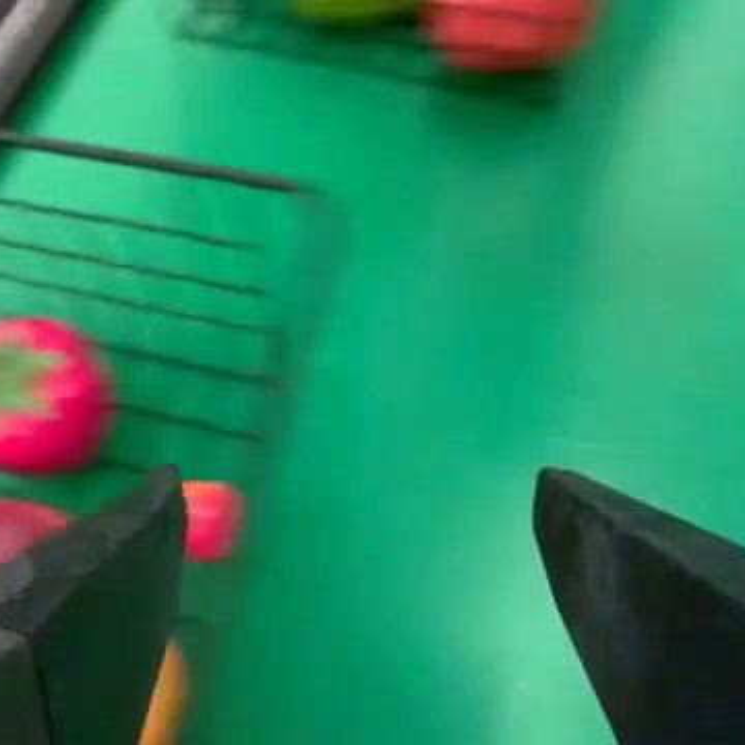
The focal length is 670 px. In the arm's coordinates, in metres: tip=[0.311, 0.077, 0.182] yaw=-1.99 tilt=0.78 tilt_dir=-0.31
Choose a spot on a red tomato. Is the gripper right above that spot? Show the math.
Red tomato: at (23, 394)
Going straight down, the gripper lands at: (379, 608)
Gap right in the image: about -0.134 m
Gap up in the image: about 0.075 m
Image right, in the arm's axes = (cos(yaw), sin(yaw)) = (cos(-1.99), sin(-1.99)) = (-0.407, -0.913)
Image up, in the arm's axes = (-sin(yaw), cos(yaw)) = (0.913, -0.407)
Move = gap right * image right + gap up * image up = -0.134 * (-0.407, -0.913) + 0.075 * (0.913, -0.407) = (0.123, 0.092) m
Target = tip + move = (0.311, 0.077) + (0.123, 0.092) = (0.434, 0.169) m
Length of the move = sqrt(0.123^2 + 0.092^2) = 0.154 m
Lined up (within 0.02 m)? 0.154 >= 0.02, so no
